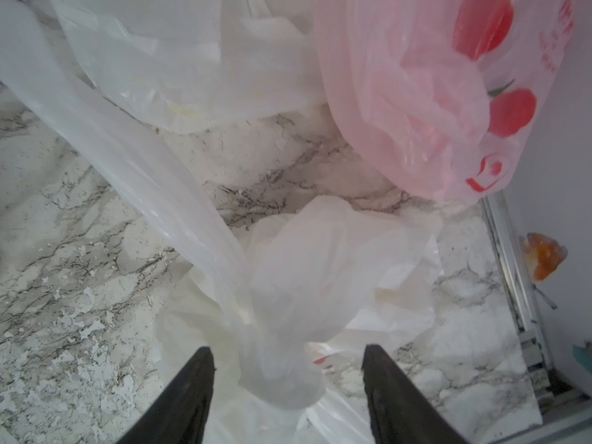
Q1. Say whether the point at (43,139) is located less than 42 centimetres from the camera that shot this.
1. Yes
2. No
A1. 1

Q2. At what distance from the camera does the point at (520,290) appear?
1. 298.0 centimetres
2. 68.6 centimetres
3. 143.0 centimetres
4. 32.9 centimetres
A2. 4

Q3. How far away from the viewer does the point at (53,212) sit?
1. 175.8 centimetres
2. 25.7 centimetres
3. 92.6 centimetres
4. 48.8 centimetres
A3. 2

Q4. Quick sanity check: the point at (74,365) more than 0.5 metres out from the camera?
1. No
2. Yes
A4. 1

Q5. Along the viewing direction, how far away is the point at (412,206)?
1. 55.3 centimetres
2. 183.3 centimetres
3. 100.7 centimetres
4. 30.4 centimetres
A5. 4

